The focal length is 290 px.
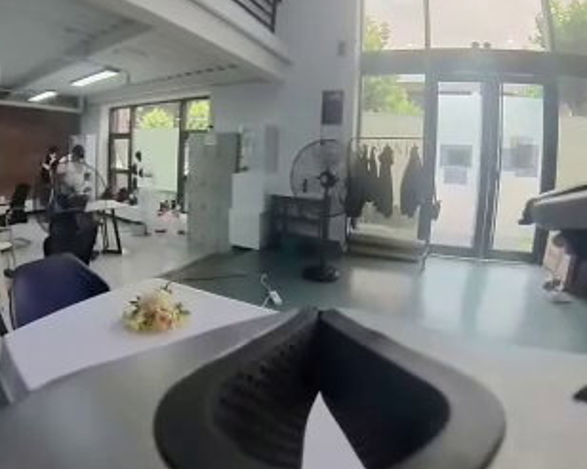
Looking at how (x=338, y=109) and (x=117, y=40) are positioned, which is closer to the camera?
(x=117, y=40)

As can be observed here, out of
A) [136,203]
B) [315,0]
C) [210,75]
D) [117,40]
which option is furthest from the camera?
[136,203]

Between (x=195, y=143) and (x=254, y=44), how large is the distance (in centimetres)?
189.2

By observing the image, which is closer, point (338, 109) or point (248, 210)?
point (338, 109)

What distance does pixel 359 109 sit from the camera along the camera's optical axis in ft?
12.387

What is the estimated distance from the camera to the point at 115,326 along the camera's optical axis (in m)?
0.861

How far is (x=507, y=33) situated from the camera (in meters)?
2.704

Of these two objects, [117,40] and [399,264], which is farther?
[399,264]

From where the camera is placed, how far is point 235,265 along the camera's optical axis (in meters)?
3.648

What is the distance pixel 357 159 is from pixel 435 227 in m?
1.495

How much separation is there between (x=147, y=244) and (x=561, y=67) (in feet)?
23.148

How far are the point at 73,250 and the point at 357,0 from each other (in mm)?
4547

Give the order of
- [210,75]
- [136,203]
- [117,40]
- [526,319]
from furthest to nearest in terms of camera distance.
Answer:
1. [136,203]
2. [210,75]
3. [117,40]
4. [526,319]

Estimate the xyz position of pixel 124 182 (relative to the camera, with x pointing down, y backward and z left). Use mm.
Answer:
(-1080, -6168, 3950)

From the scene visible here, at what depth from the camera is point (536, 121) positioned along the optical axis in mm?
2875

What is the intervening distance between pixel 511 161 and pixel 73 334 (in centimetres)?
448.9

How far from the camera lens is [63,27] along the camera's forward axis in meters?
2.277

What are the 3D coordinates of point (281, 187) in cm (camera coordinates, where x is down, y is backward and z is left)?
(-70.9, -434.9, 19.6)

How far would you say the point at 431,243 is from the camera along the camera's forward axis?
3.881 meters

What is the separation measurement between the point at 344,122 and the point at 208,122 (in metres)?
2.485

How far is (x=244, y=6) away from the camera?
3.101m

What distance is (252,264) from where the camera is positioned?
3.678m

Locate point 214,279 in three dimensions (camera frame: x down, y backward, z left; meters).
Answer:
(0.515, -3.245, 0.883)
